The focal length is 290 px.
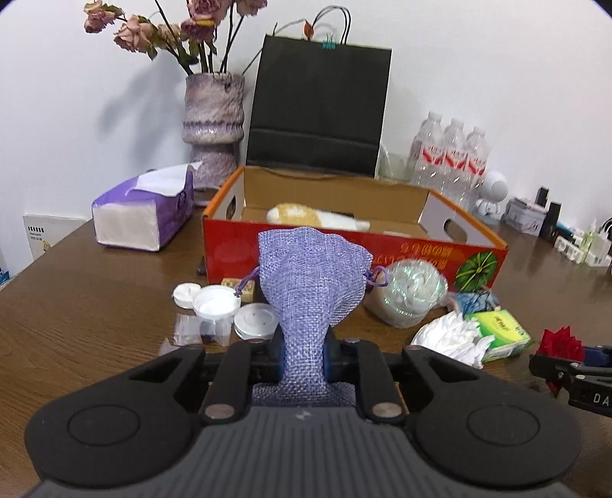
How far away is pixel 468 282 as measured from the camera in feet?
0.94

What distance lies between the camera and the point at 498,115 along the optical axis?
0.55 meters

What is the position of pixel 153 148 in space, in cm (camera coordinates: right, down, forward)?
(-39.3, -28.6, 63.4)

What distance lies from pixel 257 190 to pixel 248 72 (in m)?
0.32

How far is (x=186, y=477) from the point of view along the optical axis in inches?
1.43

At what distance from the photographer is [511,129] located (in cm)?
56.6

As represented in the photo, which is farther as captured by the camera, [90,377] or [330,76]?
[330,76]

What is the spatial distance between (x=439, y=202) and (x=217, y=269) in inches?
14.65

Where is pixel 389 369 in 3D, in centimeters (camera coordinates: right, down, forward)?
(2.6, 3.4, 8.0)

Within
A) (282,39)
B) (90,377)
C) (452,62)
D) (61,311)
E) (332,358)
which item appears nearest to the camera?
(332,358)

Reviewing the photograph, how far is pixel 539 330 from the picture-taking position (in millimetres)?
250

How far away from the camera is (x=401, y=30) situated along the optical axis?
0.48 metres

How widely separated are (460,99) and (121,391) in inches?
30.83

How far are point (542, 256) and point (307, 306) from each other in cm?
63.7

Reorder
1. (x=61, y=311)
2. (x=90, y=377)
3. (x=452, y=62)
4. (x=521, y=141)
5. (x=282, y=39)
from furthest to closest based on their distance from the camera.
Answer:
(x=521, y=141) → (x=452, y=62) → (x=282, y=39) → (x=61, y=311) → (x=90, y=377)

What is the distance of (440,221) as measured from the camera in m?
0.43

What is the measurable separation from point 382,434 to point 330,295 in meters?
0.10

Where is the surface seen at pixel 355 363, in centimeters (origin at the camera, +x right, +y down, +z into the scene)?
(1.8, 3.6, 9.3)

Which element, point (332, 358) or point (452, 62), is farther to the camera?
point (452, 62)

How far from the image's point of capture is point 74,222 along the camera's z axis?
730 mm

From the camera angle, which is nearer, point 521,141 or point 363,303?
point 363,303

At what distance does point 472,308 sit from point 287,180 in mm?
337

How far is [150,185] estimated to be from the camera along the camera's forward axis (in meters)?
0.31
